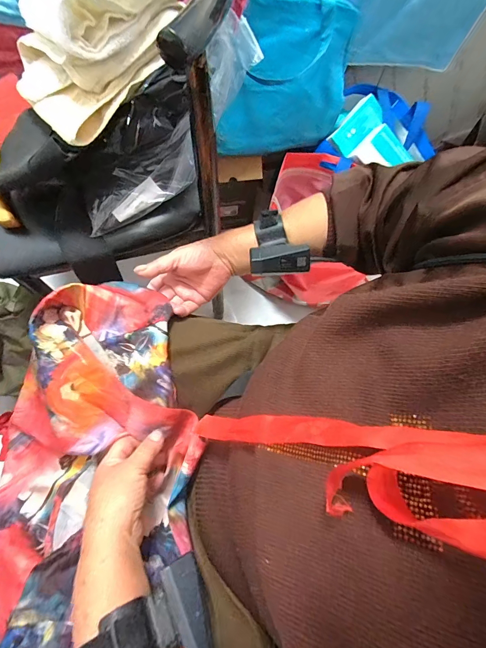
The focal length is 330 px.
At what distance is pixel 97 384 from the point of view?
37.6cm

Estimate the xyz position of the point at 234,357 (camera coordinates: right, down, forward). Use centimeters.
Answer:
(-1.1, 3.9, 41.5)

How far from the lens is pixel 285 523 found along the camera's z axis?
23.4cm

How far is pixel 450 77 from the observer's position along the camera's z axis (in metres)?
0.887

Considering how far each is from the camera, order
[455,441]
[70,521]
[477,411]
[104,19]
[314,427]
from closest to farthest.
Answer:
1. [455,441]
2. [477,411]
3. [314,427]
4. [104,19]
5. [70,521]

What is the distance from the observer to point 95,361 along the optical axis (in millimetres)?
366

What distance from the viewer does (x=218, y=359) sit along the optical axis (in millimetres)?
411

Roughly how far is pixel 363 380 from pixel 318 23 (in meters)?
0.685

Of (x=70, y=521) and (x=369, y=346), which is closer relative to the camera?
(x=369, y=346)

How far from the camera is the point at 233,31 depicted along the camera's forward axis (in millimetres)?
409

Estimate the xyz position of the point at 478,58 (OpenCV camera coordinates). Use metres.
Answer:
(0.614, -0.696, 0.839)

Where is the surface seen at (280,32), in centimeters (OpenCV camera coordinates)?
(6.6, -52.3, 55.7)

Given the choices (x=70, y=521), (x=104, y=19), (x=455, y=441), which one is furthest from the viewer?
(x=70, y=521)

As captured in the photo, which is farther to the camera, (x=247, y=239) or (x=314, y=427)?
(x=247, y=239)

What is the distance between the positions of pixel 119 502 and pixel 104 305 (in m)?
0.196

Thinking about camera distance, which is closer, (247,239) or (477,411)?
(477,411)

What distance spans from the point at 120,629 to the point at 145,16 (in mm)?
547

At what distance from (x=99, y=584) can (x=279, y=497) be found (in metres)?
0.154

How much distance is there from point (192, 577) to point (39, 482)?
218 mm

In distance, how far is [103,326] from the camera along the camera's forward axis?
1.226 feet

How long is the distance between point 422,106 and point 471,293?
0.815 meters

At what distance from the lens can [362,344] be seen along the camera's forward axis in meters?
0.240

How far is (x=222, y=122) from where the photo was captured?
0.631 m
